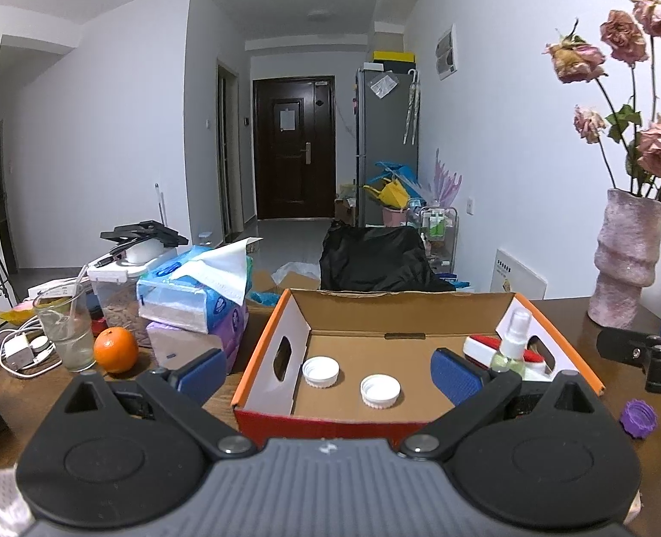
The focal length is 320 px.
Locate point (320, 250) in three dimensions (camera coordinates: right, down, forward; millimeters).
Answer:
(-104, -184, 3236)

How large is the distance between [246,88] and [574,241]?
14.166ft

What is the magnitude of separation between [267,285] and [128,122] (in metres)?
1.903

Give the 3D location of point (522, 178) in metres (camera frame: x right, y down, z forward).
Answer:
(0.793, -0.374, 1.121)

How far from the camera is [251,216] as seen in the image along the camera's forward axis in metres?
4.461

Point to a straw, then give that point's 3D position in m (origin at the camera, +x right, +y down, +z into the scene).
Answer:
(73, 302), at (-0.343, 0.044, 0.325)

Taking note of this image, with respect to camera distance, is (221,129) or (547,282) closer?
(547,282)

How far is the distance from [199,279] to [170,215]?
2.452m

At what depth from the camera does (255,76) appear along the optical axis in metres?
3.903

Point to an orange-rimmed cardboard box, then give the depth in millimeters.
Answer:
(262, 346), 293 millimeters

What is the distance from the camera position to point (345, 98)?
13.324ft

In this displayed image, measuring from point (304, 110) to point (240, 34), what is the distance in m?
1.464

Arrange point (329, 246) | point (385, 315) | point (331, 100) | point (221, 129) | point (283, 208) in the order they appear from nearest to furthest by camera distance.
point (385, 315) → point (329, 246) → point (221, 129) → point (331, 100) → point (283, 208)

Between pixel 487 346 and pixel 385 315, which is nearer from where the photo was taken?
pixel 487 346

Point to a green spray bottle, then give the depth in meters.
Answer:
(511, 343), 0.230 meters

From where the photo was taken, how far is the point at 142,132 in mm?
2165

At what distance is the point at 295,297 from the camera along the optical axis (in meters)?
0.425

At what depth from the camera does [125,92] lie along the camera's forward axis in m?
2.025

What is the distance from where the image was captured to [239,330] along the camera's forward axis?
1.359 ft

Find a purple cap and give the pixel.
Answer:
(639, 417)

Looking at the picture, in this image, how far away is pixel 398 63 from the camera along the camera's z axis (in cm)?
249.6
